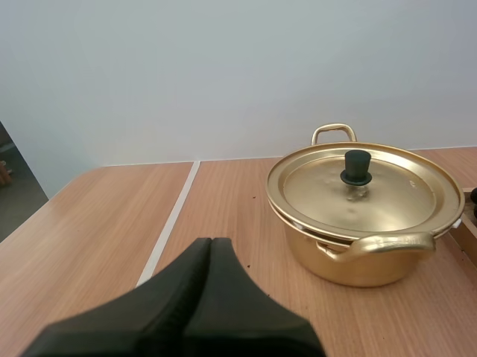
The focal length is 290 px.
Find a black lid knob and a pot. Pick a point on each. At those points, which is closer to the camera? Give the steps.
Black lid knob: at (355, 175), depth: about 26.2 cm
Pot: at (365, 208), depth: about 23.7 cm
Compare the depths: 23.7 < 26.2
Answer: pot
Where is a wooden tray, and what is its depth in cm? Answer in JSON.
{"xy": [464, 234], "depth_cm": 27.7}
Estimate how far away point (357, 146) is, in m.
0.334
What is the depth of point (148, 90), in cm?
45.2
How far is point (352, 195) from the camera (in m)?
0.251
